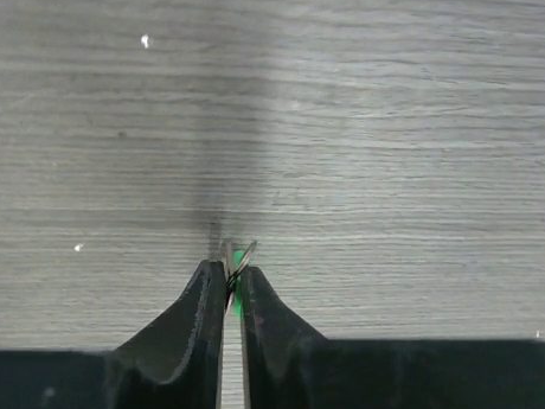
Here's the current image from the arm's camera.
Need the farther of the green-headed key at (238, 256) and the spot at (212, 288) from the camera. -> the green-headed key at (238, 256)
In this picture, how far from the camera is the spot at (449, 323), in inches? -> 8.0 inches
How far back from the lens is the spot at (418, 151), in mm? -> 166 millimetres
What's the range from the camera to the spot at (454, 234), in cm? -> 18.4 centimetres
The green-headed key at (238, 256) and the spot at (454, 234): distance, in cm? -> 8.4 centimetres
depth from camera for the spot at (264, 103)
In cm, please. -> 14.8 centimetres
